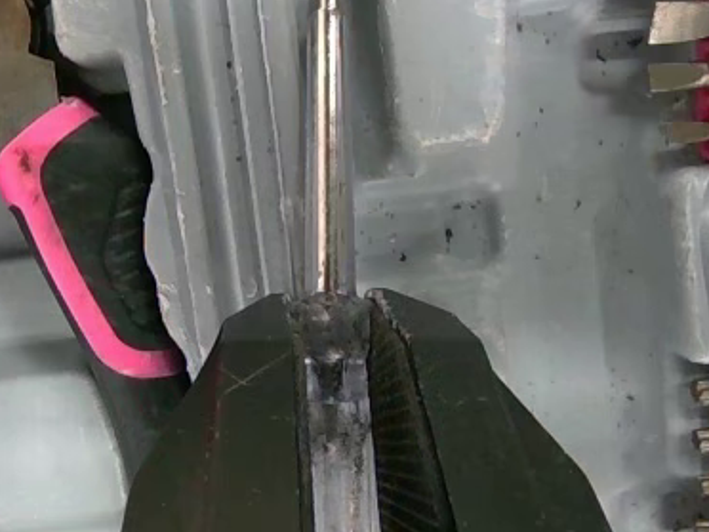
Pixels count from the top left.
sensor-to-point at [412, 235] distance (centimetres) ... 11.6
the screwdriver at pixel [323, 88] distance from viewpoint (centimetres) ... 10.4
the point at [521, 124] z-depth (centimetres) ... 11.4
depth to the point at [517, 199] (centimetres) ... 11.6
distance between the screwdriver at pixel [323, 88] and the point at [696, 531] (centimetres) ... 9.0
the point at [20, 531] depth value (centimetres) ... 12.0
viewer distance to the point at [168, 330] (centimetres) ... 11.1
